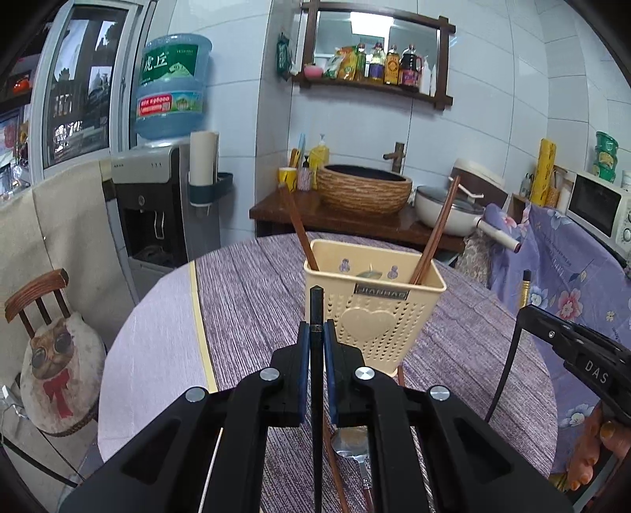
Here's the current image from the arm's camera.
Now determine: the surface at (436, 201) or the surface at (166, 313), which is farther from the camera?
surface at (436, 201)
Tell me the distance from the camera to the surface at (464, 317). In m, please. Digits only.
0.402
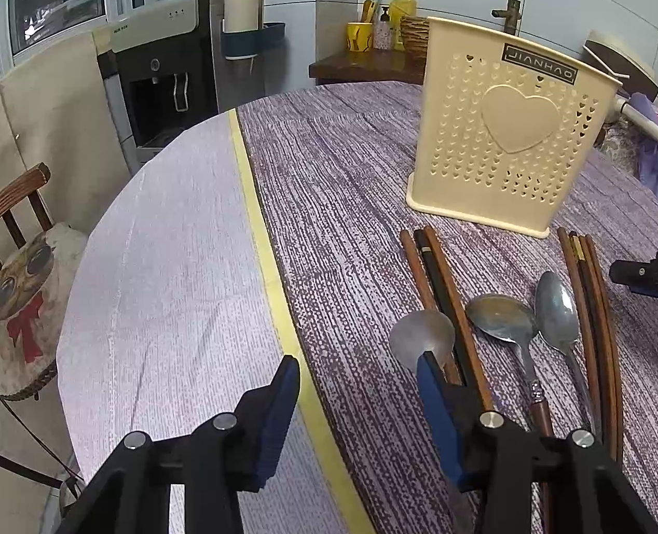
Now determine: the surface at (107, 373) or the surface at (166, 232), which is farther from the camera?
surface at (166, 232)
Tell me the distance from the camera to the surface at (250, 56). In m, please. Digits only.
0.589
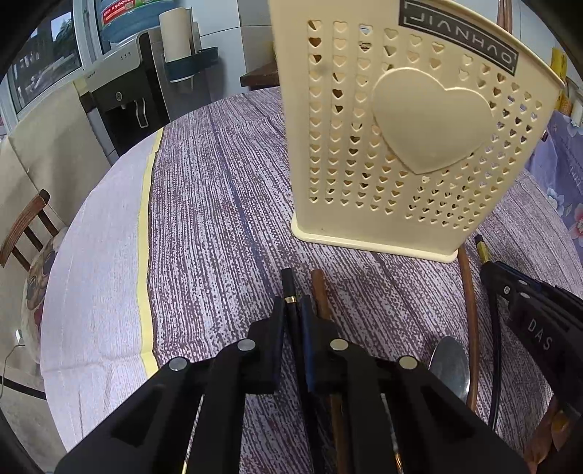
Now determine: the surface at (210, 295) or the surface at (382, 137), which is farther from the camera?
surface at (210, 295)
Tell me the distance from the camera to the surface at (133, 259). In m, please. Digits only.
0.151
